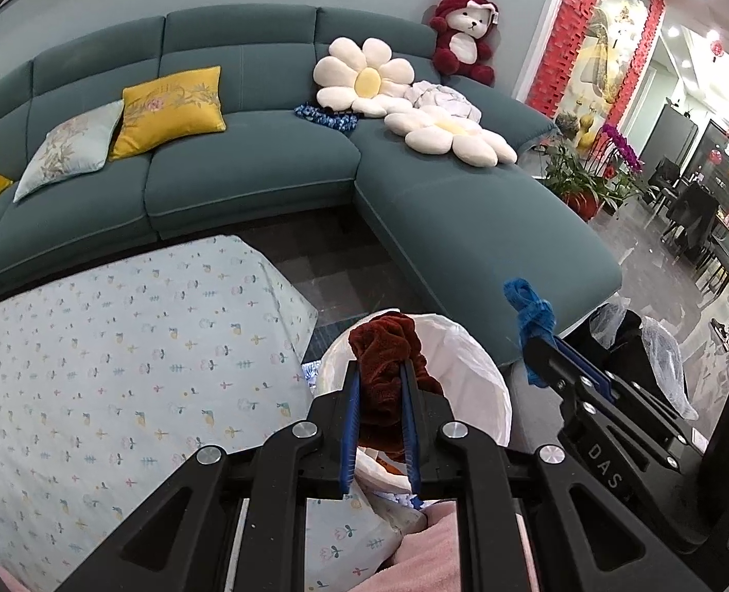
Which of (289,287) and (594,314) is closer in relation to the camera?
(289,287)

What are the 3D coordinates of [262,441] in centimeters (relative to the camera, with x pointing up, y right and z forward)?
(-16.9, -11.9, 32.9)

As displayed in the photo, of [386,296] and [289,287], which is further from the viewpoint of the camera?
[386,296]

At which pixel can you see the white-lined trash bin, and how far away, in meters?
(482, 390), 0.422 meters

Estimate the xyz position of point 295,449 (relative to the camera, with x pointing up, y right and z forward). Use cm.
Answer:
(-3.7, -1.7, 7.0)

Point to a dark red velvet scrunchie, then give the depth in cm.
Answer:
(392, 359), 12.0 cm

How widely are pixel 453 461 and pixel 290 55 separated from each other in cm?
154.1

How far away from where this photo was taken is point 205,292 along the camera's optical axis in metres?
0.451

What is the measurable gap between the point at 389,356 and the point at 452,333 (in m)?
0.349

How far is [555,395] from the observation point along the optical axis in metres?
0.630

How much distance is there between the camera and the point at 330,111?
3.791 ft

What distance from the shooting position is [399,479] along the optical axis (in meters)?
0.298

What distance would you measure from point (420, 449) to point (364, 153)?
1046mm

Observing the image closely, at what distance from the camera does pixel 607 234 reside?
2.108 m

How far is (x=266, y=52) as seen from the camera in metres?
1.033

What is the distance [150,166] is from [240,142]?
0.307 metres

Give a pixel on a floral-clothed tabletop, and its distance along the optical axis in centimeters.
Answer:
(121, 364), 34.3 centimeters

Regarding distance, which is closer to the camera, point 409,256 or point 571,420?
point 571,420

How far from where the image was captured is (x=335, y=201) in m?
1.058

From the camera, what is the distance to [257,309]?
44.8cm
